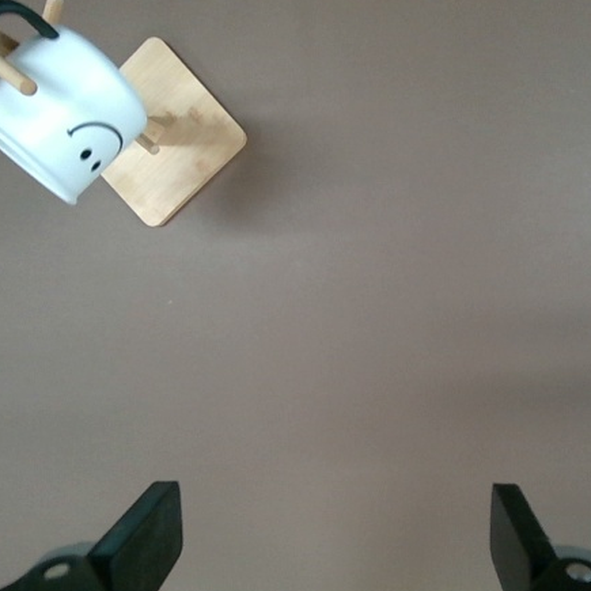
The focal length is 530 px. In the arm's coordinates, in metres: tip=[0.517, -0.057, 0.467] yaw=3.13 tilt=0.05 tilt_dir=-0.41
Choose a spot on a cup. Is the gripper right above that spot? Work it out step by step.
Cup: at (61, 133)
Where the gripper would land: (379, 336)
Offset right in the image ≈ -0.197 m
Offset up in the image ≈ 0.172 m
Image right, in the arm's axes = (cos(yaw), sin(yaw)) = (cos(3.13), sin(3.13)) = (-1.000, 0.012)
Image up, in the arm's axes = (-sin(yaw), cos(yaw)) = (-0.012, -1.000)
Move = offset right × image right + offset up × image up = -0.197 × (-1.000, 0.012) + 0.172 × (-0.012, -1.000) = (0.195, -0.174) m
Goal = tip + move = (0.517, -0.057) + (0.195, -0.174) = (0.712, -0.231) m
Distance to move = √(0.195² + (-0.174)²) = 0.261 m
Lined up (within 0.02 m)? 0.261 ≥ 0.02, so no
